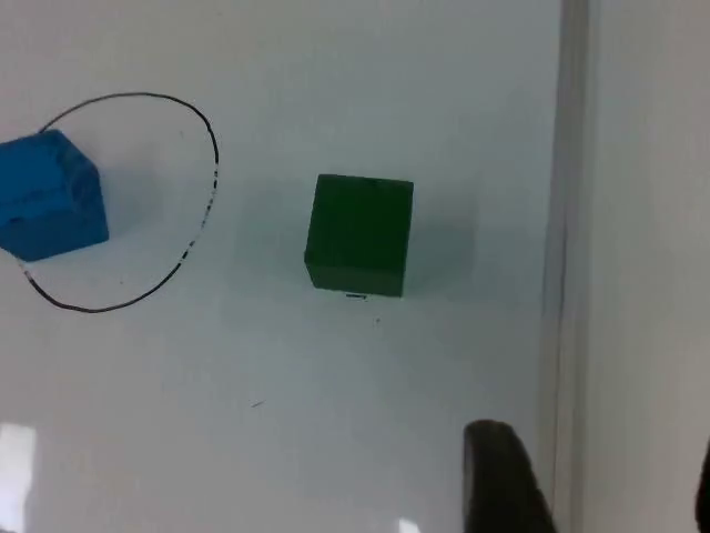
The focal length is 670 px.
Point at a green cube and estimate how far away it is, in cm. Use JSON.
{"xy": [359, 233], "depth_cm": 32.8}
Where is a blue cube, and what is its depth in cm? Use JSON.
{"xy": [50, 195], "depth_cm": 34.8}
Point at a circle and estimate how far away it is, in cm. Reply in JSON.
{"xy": [211, 184], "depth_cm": 40.0}
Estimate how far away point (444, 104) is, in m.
0.406
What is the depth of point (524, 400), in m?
0.349
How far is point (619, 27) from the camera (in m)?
0.417
